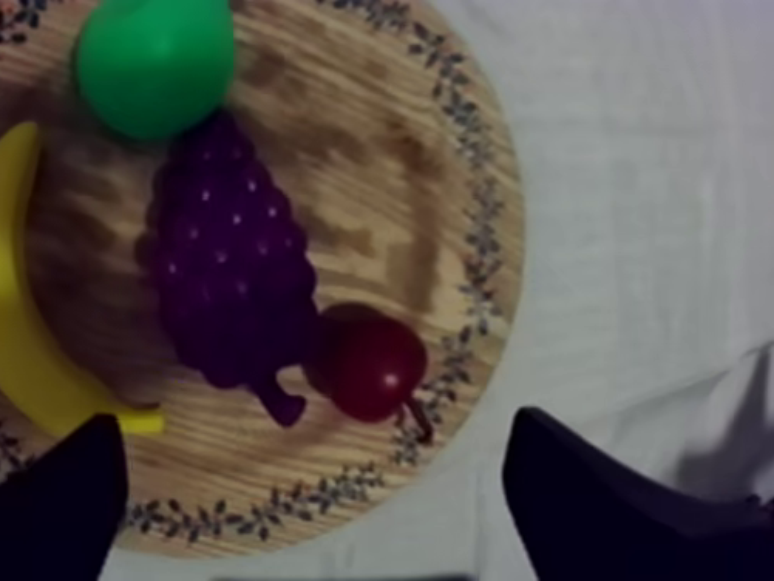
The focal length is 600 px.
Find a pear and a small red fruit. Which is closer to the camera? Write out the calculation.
Pear: at (158, 64), depth: about 20.9 cm
Small red fruit: at (370, 363), depth: about 25.9 cm
Depths: 20.9 < 25.9
Closer: pear
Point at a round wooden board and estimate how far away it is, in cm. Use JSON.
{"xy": [403, 169], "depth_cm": 29.1}
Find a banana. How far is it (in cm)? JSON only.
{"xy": [2, 294], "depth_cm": 23.1}
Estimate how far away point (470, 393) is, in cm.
31.0
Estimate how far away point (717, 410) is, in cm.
37.5
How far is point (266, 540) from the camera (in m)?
0.301
